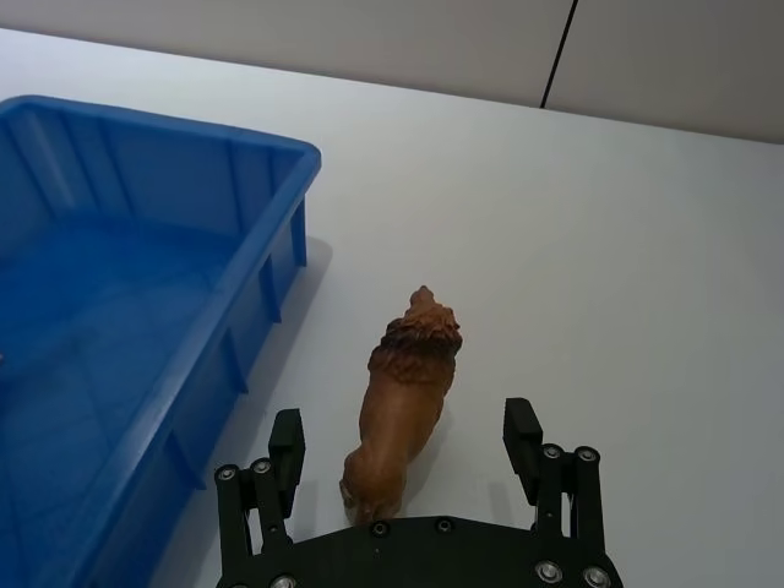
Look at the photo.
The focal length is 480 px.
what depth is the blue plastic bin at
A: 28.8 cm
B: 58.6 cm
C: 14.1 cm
A
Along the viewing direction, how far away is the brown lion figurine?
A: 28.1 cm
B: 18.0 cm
B
